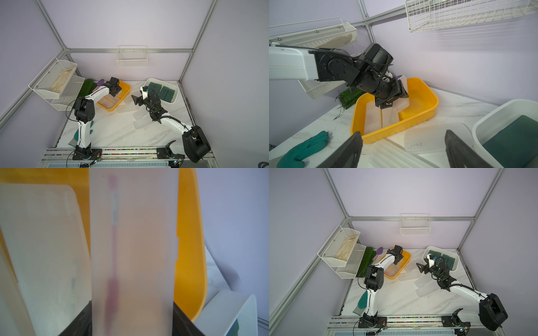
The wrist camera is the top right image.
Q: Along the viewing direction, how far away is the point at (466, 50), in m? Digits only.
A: 0.389
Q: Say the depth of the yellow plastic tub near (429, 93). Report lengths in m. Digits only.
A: 0.439
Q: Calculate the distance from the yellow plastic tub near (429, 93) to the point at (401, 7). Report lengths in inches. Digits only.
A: 15.9
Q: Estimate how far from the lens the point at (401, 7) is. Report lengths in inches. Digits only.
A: 17.7
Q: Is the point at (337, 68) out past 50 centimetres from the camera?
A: No
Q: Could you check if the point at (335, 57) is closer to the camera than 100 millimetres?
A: No
